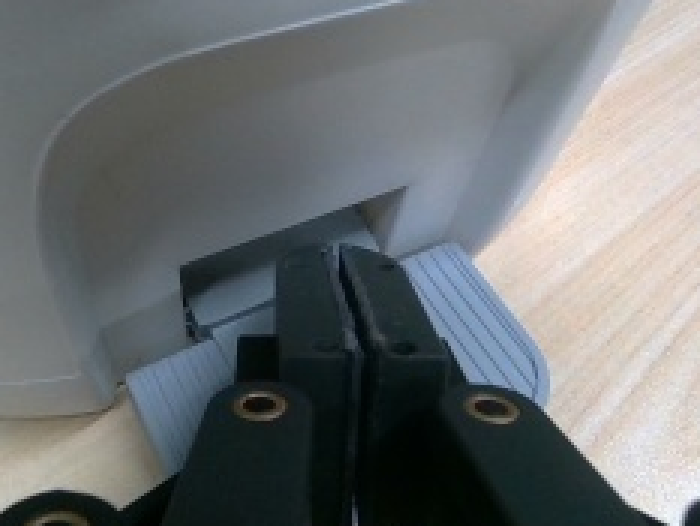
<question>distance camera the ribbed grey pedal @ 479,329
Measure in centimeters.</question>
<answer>10.2 centimeters.</answer>
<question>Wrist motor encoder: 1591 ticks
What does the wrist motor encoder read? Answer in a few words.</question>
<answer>1591 ticks</answer>
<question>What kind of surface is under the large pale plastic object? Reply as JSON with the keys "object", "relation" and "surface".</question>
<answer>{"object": "large pale plastic object", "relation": "on", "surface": "light wood-grain surface"}</answer>
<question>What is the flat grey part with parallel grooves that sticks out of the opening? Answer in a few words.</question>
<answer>a foot pedal</answer>
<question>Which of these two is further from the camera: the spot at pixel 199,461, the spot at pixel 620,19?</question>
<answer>The spot at pixel 620,19.</answer>
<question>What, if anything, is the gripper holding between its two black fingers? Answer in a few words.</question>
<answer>nothing that can be seen</answer>
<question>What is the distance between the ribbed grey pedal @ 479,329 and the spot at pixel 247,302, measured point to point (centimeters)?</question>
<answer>3.6 centimeters.</answer>
